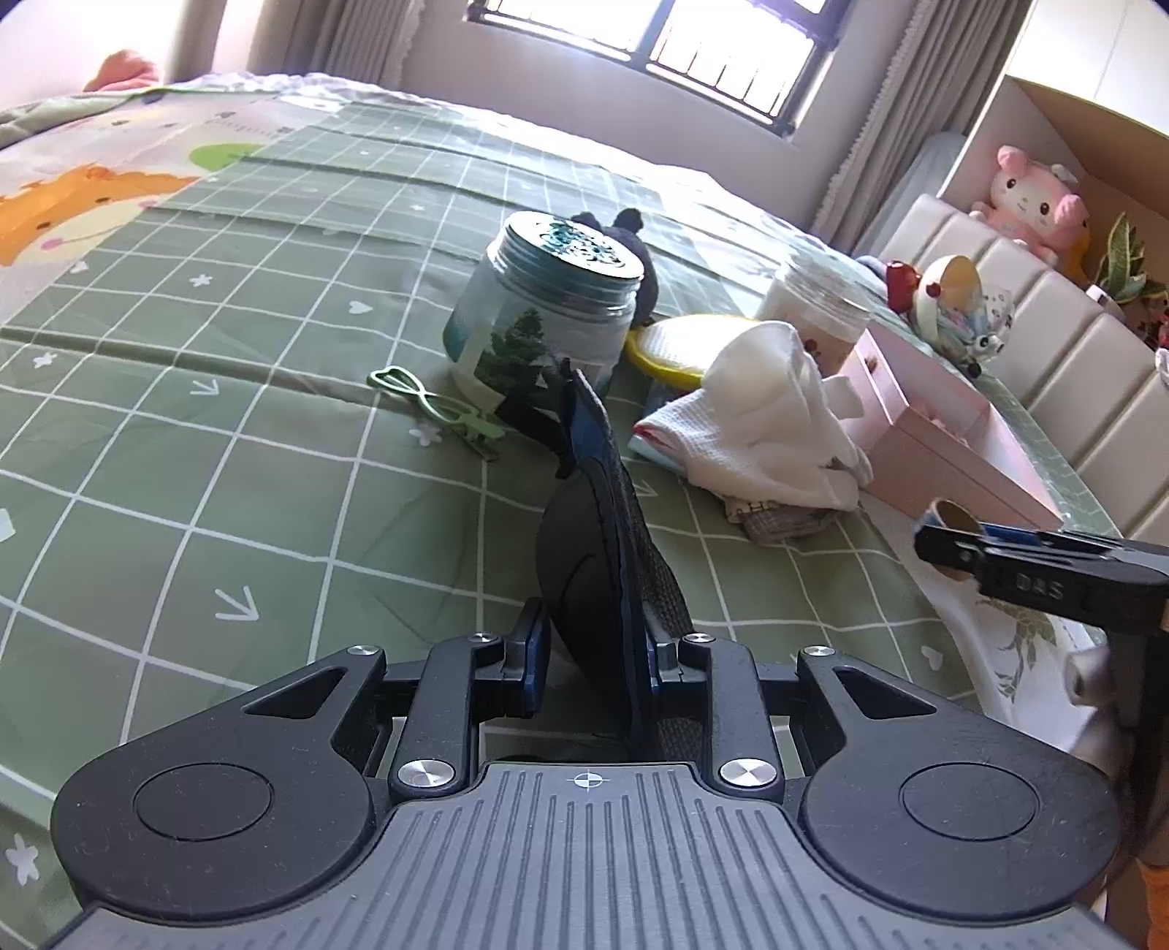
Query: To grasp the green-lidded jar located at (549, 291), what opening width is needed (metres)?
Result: 0.075m.
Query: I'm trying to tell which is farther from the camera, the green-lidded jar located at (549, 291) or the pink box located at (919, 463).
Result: The pink box.
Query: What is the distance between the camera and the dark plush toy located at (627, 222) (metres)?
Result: 0.323m.
